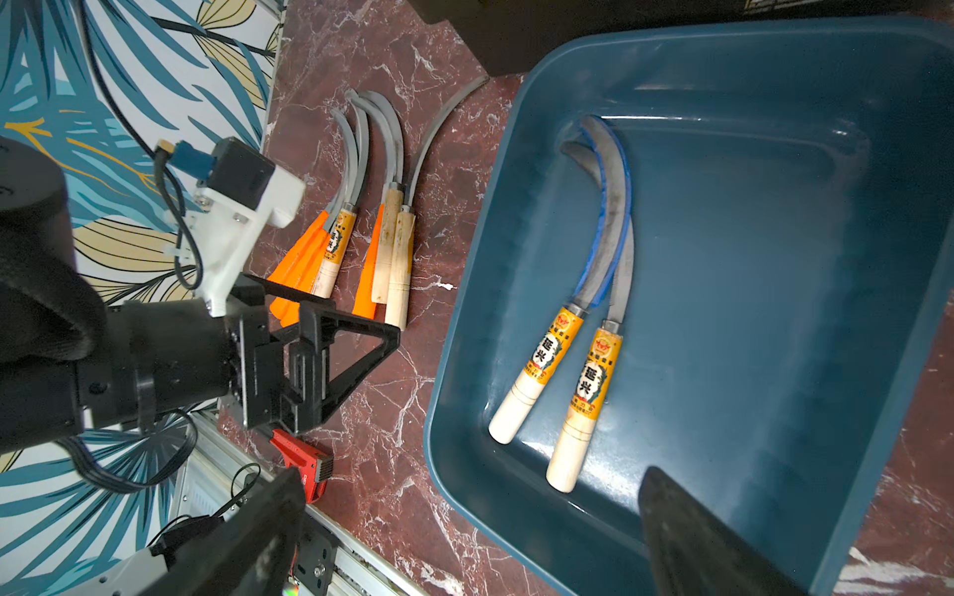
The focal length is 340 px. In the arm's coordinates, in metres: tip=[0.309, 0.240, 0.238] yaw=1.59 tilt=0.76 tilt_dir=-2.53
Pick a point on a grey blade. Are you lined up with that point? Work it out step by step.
Grey blade: pixel (478, 81)
Where the gripper would land if lowered vertically: (586, 397)
Error right in the picture ≈ -0.104 m
Error up in the picture ≈ 0.307 m
Picture right, in the arm's axes = (cos(yaw), sin(yaw)) = (cos(1.59), sin(1.59)) = (-0.019, 1.000)
Picture up, in the arm's axes = (-sin(yaw), cos(yaw)) = (-1.000, -0.019)
Move = error right × picture right + error up × picture up = -0.104 × (-0.019, 1.000) + 0.307 × (-1.000, -0.019) = (-0.305, -0.110) m
New position = tip + move = (0.309, 0.240) + (-0.305, -0.110) = (0.004, 0.130) m
Distance to move = √((-0.305)² + (-0.110)²) = 0.324 m
Lined up (within 0.02 m)? 0.324 ≥ 0.02, so no
